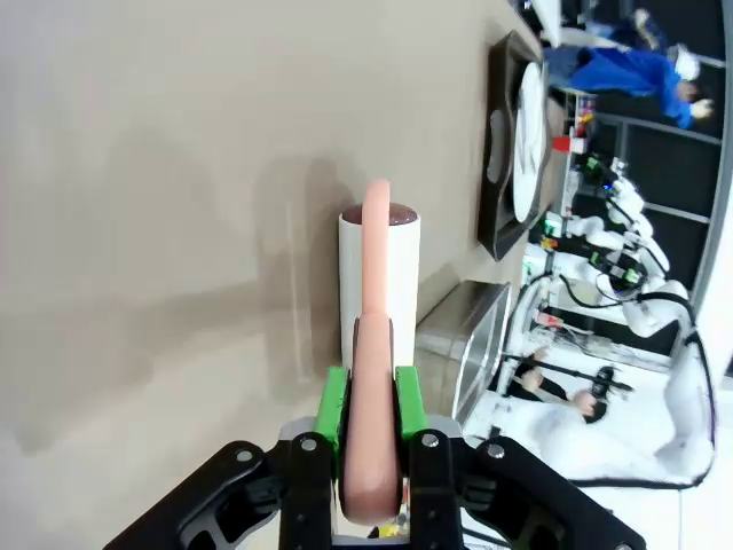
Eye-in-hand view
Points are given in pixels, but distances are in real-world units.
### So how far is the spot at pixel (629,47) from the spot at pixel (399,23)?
Around 275.6 cm.

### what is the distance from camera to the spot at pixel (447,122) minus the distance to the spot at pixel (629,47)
Around -164.0 cm.

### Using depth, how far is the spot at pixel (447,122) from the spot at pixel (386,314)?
Around 23.8 cm.

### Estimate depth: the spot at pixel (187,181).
Around 14.0 cm.

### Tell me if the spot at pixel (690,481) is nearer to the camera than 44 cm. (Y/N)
N.

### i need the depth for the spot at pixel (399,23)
Around 24.1 cm.

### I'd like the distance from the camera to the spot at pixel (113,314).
Around 12.3 cm.

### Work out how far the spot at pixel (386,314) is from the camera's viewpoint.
Around 17.4 cm.

